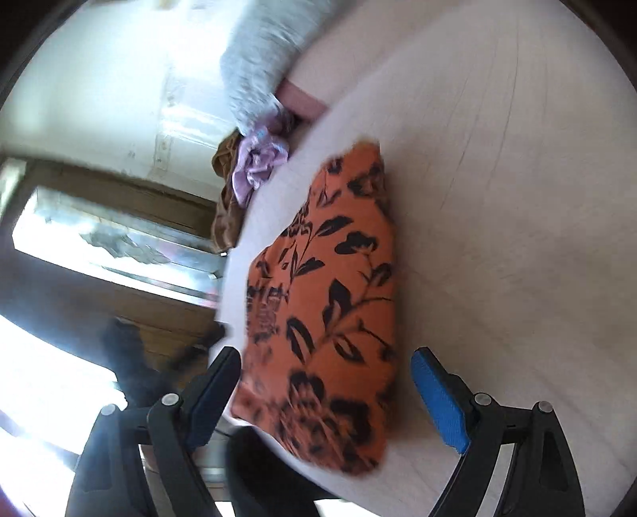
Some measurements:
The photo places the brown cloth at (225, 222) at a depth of 0.783 meters.
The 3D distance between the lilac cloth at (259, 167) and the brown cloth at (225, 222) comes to 0.263 meters.
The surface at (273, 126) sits 0.584 meters from the camera.
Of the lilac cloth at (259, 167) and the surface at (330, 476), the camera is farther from the lilac cloth at (259, 167).
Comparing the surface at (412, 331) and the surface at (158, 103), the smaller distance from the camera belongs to the surface at (412, 331).
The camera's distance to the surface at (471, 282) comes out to 0.145 meters.
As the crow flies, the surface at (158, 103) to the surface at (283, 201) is 0.850 meters.
